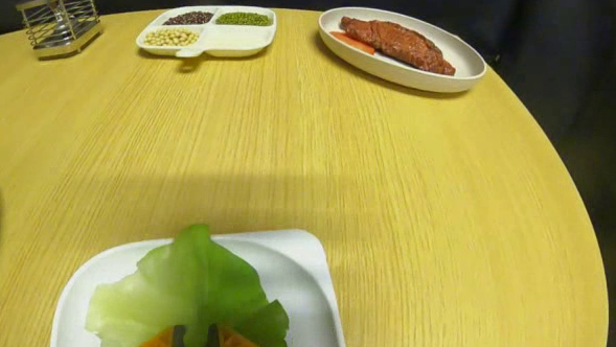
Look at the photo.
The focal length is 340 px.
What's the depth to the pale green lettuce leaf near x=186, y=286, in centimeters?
14.2 cm
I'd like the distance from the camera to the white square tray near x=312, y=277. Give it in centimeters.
16.6 cm
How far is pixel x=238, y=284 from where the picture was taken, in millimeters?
150 mm
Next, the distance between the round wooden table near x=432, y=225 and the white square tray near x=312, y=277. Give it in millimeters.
98 mm
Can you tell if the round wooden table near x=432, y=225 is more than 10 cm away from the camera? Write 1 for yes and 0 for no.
1
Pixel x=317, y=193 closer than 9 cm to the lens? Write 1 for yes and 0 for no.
0
